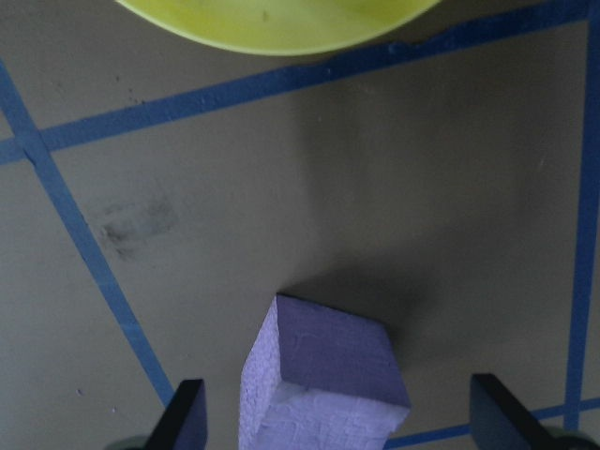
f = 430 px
- Not the pixel distance, the real one: how far is the spot at column 20, row 281 from the purple block seen at column 323, row 386 in cm?
= 15.9
- Not the pixel distance, the real one: how far is the spot at column 492, row 311 from the spot at column 178, row 52 in cm?
= 20.3
- Not the pixel distance, the real one: how far is the spot at column 502, row 76 from the spot at column 445, row 319 in cm?
= 12.8
